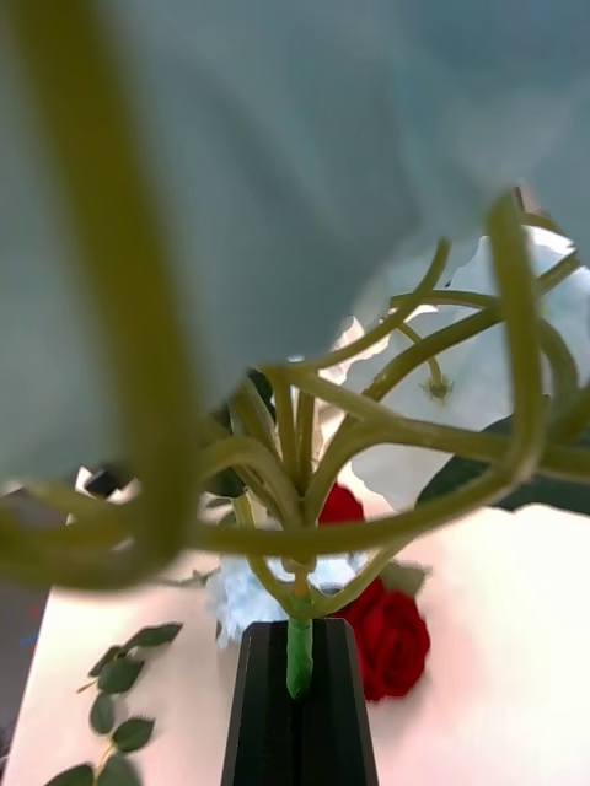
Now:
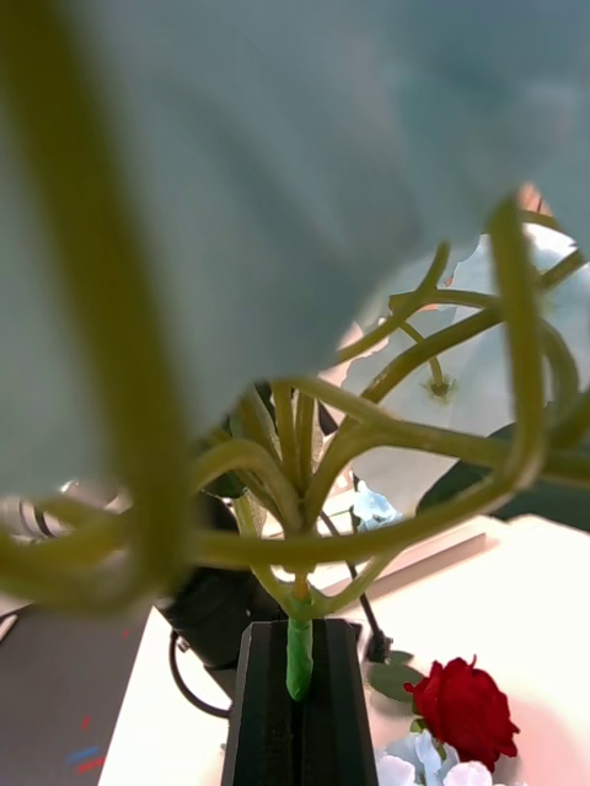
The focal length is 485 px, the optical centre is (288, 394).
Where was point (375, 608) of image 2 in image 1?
hidden
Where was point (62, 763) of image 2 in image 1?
[18, 646]
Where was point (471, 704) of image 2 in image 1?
[329, 506]
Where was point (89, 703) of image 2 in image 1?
[35, 595]
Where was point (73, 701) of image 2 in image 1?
[19, 597]
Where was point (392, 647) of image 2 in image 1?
hidden
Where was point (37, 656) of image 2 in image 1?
out of view
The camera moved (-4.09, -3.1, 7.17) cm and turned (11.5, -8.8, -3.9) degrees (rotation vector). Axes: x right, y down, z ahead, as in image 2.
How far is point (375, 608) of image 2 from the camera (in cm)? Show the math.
In image 1: hidden, so can't triangulate
Depth by eye ≈ 59.0 cm
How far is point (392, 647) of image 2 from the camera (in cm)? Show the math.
In image 1: hidden, so can't triangulate
Depth by eye ≈ 52.8 cm
